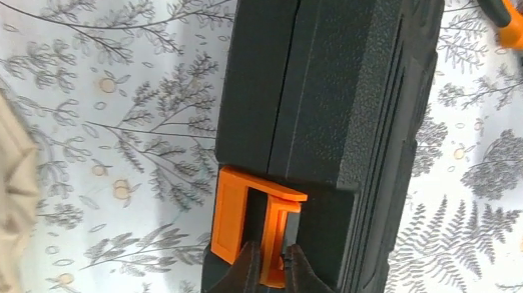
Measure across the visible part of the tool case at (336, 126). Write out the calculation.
Real span ~ 8.7 cm
Edge pixels: (221, 104), (415, 142)
Span in the image = sqrt((415 - 221)**2 + (142 - 104)**2) = 198 px
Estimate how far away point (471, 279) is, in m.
0.35
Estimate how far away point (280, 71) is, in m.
0.14
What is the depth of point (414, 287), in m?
0.34
